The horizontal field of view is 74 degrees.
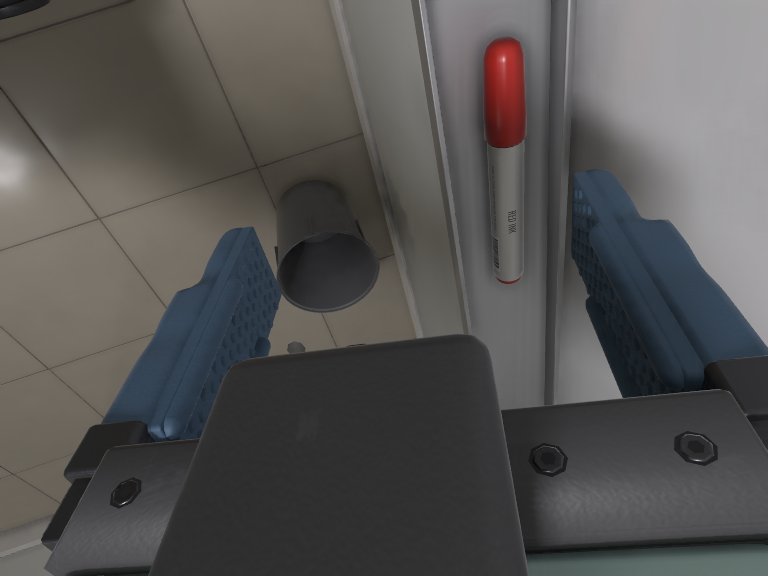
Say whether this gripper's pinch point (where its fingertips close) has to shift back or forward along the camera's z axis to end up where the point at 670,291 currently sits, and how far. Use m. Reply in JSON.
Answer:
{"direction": "back", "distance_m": 0.060}

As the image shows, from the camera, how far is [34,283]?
130.1cm

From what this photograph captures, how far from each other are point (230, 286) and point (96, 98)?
1152 mm

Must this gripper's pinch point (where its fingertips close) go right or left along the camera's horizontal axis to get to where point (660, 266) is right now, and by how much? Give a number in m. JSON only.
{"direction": "right", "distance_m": 0.047}

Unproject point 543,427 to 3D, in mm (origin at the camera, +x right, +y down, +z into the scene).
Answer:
(22, 19, 69)

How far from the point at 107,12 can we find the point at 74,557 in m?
1.166

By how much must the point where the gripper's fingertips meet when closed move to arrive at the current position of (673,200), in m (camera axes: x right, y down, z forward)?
(0.096, -0.017, 0.027)

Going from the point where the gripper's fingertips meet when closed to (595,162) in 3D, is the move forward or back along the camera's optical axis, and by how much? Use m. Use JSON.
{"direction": "forward", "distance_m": 0.071}

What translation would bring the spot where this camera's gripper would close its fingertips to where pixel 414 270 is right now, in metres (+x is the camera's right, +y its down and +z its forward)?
(0.067, -0.029, 1.109)

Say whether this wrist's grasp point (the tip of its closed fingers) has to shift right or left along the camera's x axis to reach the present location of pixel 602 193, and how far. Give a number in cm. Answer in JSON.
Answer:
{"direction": "right", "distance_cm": 4.7}

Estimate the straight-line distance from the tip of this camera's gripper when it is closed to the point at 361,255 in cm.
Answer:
113.9

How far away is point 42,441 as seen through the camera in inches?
66.39

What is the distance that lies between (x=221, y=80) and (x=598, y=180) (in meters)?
1.125

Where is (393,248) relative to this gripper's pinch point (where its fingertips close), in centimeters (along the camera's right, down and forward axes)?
(1.9, -10.3, 135.2)

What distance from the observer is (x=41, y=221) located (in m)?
1.199

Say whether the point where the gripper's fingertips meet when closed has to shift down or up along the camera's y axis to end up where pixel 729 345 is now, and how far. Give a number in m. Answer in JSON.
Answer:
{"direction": "down", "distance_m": 0.025}

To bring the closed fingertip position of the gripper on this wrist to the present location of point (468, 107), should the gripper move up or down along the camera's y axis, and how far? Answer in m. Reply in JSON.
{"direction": "up", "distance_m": 0.068}

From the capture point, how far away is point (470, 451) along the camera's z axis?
0.145 ft

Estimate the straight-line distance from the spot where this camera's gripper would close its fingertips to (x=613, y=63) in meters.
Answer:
0.111

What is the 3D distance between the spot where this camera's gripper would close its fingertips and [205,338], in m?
0.070
